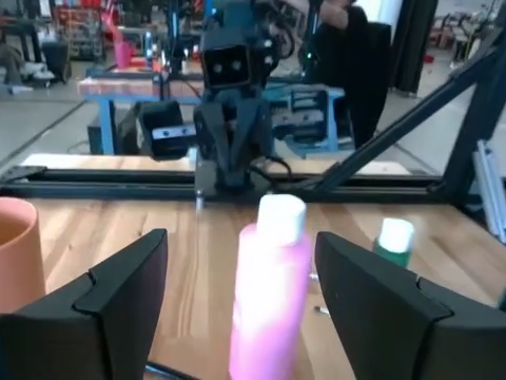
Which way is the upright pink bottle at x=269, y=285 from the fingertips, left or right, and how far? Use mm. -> right 24
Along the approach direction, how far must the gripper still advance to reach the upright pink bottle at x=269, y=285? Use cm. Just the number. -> 8.1
